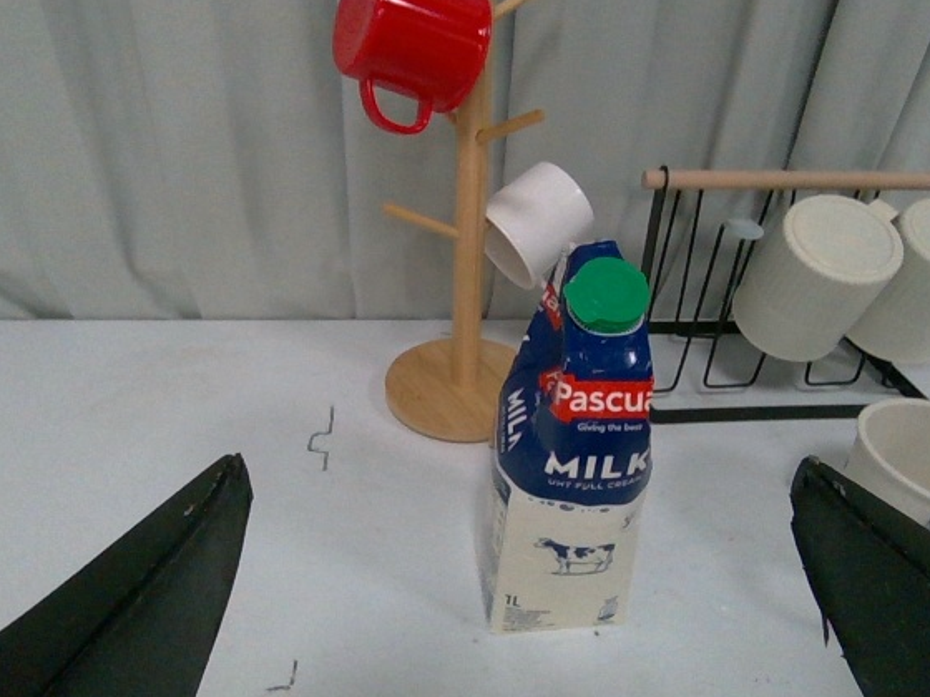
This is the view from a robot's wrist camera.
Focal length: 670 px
Answer: to be horizontally centred in the photo, the cup moves left.
In this shot, the vertical image direction of the cup with respect to the red mug is down.
In the photo, the cup appears, relative to the red mug, more to the right.
